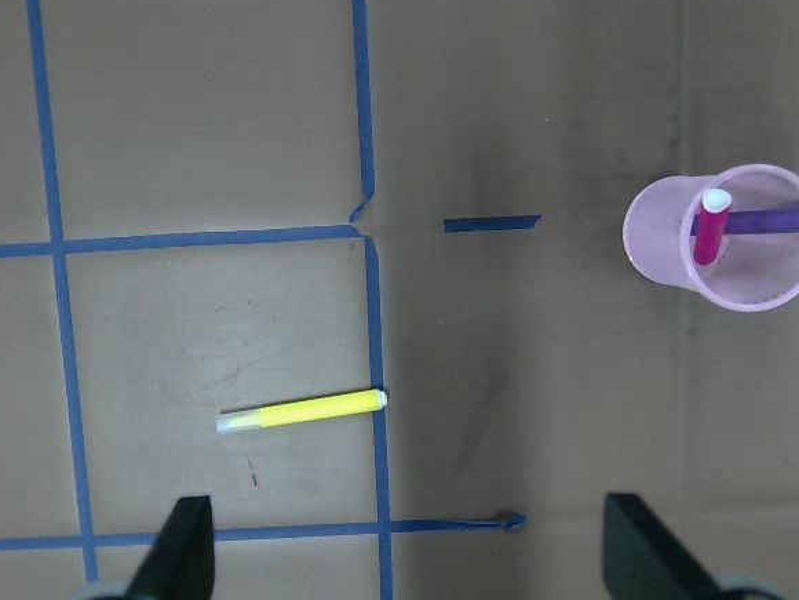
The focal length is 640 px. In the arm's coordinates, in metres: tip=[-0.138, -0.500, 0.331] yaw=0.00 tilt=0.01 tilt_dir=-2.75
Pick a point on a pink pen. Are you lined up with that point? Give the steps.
Pink pen: at (714, 200)
Where the gripper would land: (380, 299)
Error right in the picture ≈ 0.192 m
Error up in the picture ≈ 0.075 m
Picture right, in the arm's axes = (cos(yaw), sin(yaw)) = (cos(0.00), sin(0.00)) = (1.000, 0.000)
Picture up, in the arm's axes = (-sin(yaw), cos(yaw)) = (0.000, 1.000)
Move = error right * picture right + error up * picture up = 0.192 * (1.000, 0.000) + 0.075 * (0.000, 1.000) = (0.192, 0.075) m
Target = tip + move = (-0.138, -0.500) + (0.192, 0.075) = (0.054, -0.425) m
Length of the move = sqrt(0.192^2 + 0.075^2) = 0.206 m
Lined up (within 0.02 m)? 0.206 >= 0.02, so no
